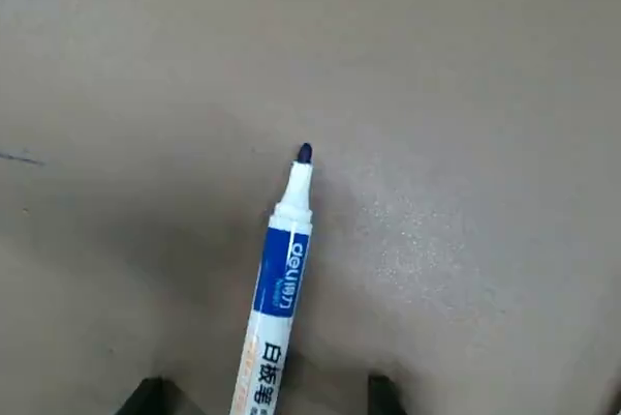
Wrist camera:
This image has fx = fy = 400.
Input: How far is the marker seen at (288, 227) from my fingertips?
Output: Roughly 6.5 centimeters.
